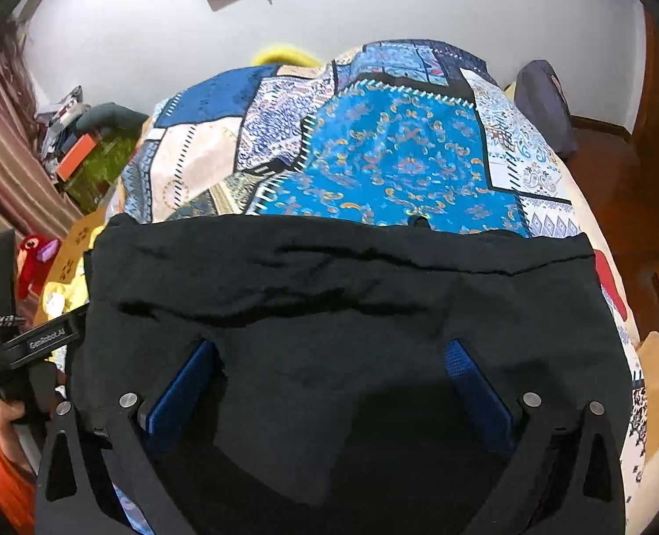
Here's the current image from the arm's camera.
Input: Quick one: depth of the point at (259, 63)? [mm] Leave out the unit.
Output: 972
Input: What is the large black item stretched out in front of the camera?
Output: It is a piece of black fabric that looks like a garment.
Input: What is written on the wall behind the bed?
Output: Nothing, the wall is plain.
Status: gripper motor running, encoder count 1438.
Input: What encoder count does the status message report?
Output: The reported encoder count is 1438.
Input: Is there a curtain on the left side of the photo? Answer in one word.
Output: Yes
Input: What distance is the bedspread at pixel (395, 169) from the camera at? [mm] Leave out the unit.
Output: 273
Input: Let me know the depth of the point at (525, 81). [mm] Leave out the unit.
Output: 732
